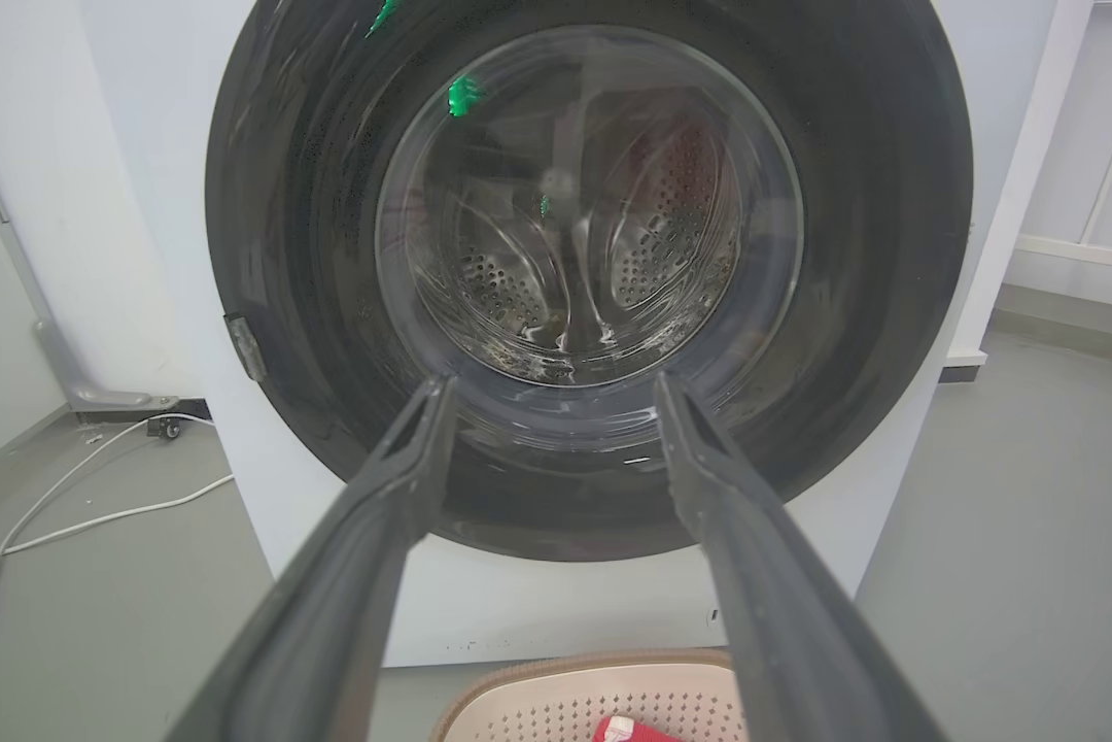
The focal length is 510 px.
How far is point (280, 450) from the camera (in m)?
0.423
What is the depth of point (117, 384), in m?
1.046
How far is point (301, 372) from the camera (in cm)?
35.9
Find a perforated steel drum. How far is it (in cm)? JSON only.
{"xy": [673, 238], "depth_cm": 41.4}
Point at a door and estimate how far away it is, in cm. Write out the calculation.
Position in the image: (870, 259)
Opposite edges: (215, 280), (957, 280)
Span in the image = 957 − 215 = 742 px
True span ≈ 49.2 cm
Distance from the camera = focal length × true span ÷ span in the image = 510 × 49.2 ÷ 742 = 33.8 cm
